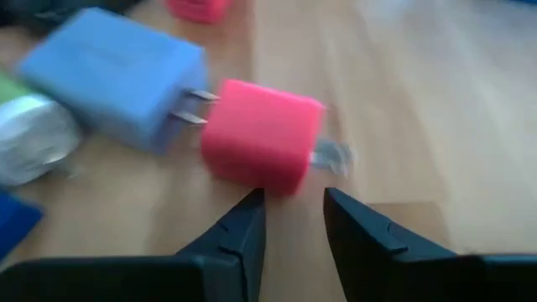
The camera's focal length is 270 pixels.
- If a printer prints this photo starting from its top edge, which of the green-and-white roll or the lavender-blue plug block located at (117, 80) gets printed first?
= the lavender-blue plug block
- If the screen darkens row by row starting at the bottom, which of the lavender-blue plug block located at (117, 80) or the green-and-white roll goes dark first?
= the green-and-white roll
- Which direction should a lid resting on the green-and-white roll be shifted in the image to cover the lavender-blue plug block located at (117, 80) instead, right or left?
= right
- Measuring sideways from the green-and-white roll, which edge of the frame, left or right, could a ruler reach in the shortest distance?
= left
- If every pixel's x is replaced by the image width minus x, which side of the pink plug block located at (262, 133) does the lavender-blue plug block located at (117, 80) land on, left or right?
= right
